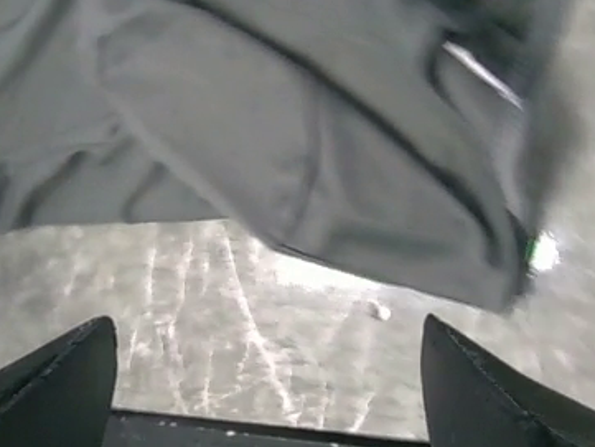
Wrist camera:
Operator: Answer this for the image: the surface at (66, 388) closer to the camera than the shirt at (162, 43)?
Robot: Yes.
